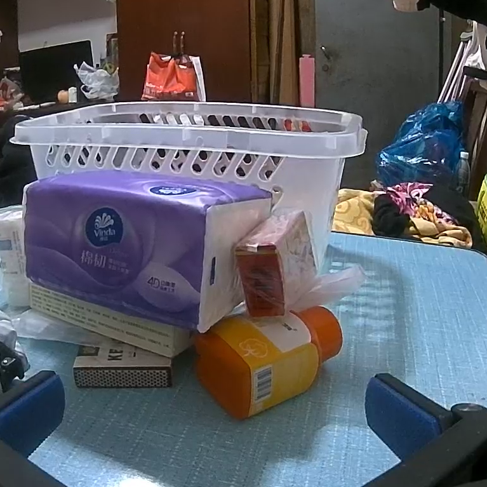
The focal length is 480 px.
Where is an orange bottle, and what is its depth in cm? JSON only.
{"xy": [252, 362], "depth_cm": 22.9}
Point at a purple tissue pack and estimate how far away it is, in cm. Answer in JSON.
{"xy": [143, 244], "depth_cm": 22.8}
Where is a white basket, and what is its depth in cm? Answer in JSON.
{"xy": [284, 150], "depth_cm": 29.8}
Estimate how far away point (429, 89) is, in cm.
246.6
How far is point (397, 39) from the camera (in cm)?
238.8
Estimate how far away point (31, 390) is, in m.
0.11
